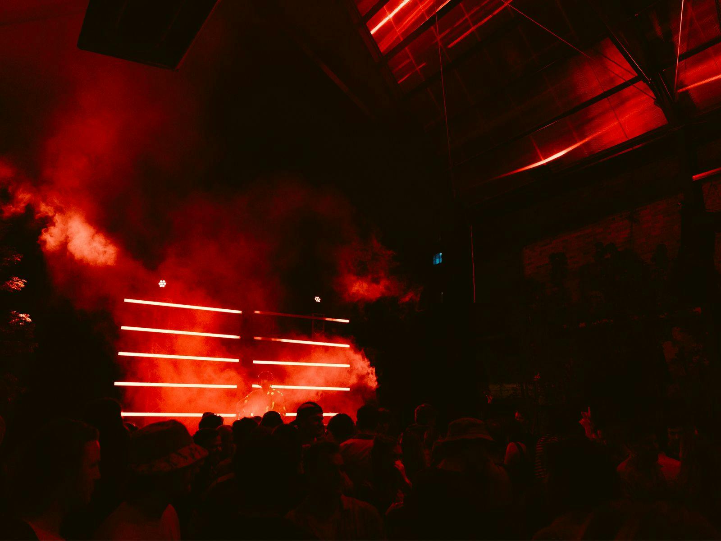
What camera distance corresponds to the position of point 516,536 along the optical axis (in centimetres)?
257

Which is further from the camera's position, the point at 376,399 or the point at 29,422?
the point at 376,399

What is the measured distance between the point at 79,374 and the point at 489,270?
420 inches

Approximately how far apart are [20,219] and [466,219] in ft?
36.8

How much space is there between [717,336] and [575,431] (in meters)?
4.16

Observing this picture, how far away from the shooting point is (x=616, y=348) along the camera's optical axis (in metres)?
8.25

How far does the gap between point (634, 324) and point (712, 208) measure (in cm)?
289

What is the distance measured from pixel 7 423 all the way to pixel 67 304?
2.72 m

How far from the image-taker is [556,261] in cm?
1060

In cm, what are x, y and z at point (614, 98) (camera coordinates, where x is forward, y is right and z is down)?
(986, 571, -387)

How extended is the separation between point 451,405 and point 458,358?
127 cm

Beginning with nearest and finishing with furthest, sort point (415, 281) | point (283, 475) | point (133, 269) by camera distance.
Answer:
point (283, 475)
point (133, 269)
point (415, 281)

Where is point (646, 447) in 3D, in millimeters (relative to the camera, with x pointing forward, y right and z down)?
(2396, 1559, 967)

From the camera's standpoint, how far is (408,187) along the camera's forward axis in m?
13.5

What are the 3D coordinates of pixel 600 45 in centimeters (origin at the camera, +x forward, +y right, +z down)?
(960, 523, -491)

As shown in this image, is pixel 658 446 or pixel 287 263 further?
pixel 287 263

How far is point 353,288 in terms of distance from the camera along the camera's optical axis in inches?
567

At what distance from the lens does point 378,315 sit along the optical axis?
45.8ft

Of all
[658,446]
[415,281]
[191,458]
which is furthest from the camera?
[415,281]

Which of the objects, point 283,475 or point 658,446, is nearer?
point 283,475

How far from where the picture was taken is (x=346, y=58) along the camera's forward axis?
38.4ft

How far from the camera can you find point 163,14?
8.80ft

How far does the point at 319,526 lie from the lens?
2.24 metres
